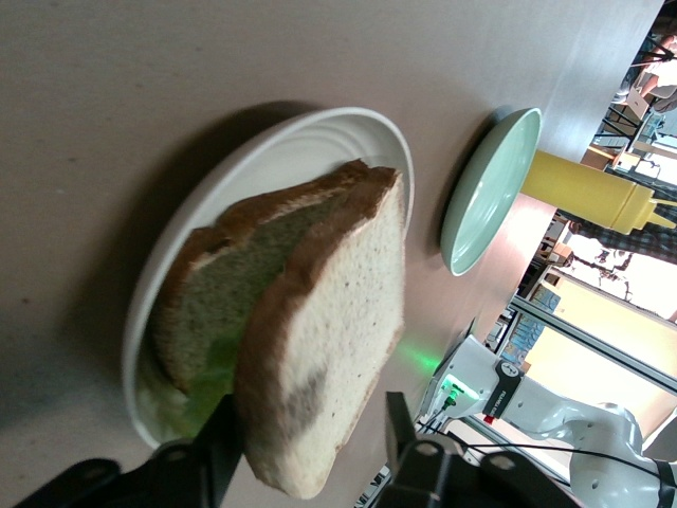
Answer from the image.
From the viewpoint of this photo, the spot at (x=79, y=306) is 15.0 cm away.
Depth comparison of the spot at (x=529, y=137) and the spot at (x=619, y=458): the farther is the spot at (x=619, y=458).
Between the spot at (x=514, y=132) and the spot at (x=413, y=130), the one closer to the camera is the spot at (x=413, y=130).
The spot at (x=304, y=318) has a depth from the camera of 14.2 cm.
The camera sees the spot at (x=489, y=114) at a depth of 39.5 cm.
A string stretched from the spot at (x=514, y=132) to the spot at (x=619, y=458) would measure 64.7 cm.
